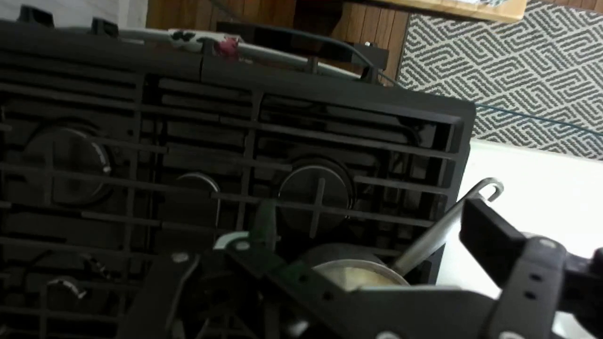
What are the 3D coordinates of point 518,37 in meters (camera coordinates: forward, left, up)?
(1.349, -0.839, 0.522)

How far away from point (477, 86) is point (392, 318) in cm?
150.5

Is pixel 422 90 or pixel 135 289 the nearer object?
pixel 135 289

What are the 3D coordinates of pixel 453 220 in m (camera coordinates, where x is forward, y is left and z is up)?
(0.402, -0.175, -0.058)

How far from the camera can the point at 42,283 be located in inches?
19.38

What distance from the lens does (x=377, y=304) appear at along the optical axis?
8.4 cm

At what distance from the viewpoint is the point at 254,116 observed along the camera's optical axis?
0.452m

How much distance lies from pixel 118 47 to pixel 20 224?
0.286 m

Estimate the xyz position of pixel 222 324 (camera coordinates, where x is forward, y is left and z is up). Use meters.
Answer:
(0.508, 0.119, -0.225)

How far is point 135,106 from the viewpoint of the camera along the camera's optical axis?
43.7cm

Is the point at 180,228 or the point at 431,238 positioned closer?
the point at 431,238

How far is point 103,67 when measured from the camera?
17.03 inches

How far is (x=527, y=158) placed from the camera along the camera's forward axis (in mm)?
510

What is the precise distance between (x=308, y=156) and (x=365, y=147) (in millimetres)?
84

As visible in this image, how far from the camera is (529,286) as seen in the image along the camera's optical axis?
0.288 ft

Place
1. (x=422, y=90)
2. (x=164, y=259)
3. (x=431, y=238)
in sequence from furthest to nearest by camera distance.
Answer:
(x=422, y=90) > (x=431, y=238) > (x=164, y=259)

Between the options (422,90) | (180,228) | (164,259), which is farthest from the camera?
(422,90)

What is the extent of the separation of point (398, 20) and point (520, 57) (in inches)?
20.03

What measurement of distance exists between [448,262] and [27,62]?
2.079 ft

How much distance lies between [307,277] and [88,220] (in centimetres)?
49.5

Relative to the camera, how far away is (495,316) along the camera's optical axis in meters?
0.075

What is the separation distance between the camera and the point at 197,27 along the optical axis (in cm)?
136.8

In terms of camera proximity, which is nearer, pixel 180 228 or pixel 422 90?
pixel 180 228
